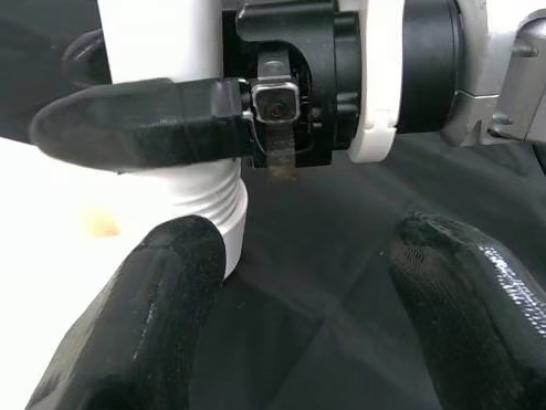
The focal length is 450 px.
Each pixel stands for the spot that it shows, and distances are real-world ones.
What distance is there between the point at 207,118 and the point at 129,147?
2.3 centimetres

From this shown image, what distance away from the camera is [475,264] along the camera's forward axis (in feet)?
0.233

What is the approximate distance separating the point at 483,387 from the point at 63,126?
0.366ft

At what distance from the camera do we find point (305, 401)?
0.605 ft

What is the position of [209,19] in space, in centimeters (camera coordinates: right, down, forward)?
(-1.7, -5.0, 12.1)

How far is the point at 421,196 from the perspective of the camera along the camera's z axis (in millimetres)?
277

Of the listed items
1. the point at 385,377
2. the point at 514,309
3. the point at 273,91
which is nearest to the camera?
the point at 514,309

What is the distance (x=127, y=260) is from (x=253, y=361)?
0.135m

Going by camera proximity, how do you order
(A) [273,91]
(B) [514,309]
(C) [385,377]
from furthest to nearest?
(C) [385,377]
(A) [273,91]
(B) [514,309]

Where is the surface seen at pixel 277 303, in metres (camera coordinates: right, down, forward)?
(0.002, 0.047, 0.217)

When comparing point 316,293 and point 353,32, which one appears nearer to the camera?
point 353,32

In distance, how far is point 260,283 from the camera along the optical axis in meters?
0.223

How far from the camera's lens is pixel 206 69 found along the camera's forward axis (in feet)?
0.417

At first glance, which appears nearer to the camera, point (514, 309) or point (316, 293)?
point (514, 309)

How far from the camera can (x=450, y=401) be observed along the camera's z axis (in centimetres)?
7.5

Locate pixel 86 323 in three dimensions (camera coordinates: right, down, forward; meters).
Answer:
(-0.026, 0.017, 0.063)

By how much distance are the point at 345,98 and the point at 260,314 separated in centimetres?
12.2

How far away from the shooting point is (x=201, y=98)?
0.380 ft

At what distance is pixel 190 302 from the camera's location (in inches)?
2.94

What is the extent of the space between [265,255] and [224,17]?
0.136 m

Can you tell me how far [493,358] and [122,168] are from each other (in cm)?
10.3

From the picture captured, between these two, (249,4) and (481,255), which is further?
(249,4)

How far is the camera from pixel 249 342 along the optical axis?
0.661ft
